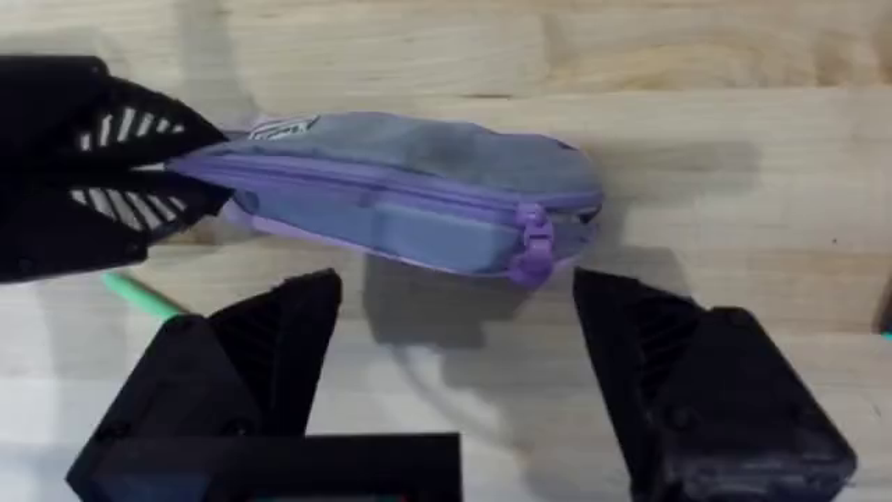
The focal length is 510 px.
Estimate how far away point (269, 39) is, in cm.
31.8
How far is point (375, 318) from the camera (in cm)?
31.9
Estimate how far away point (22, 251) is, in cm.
19.2
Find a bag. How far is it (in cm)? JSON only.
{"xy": [456, 197], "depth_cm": 21.2}
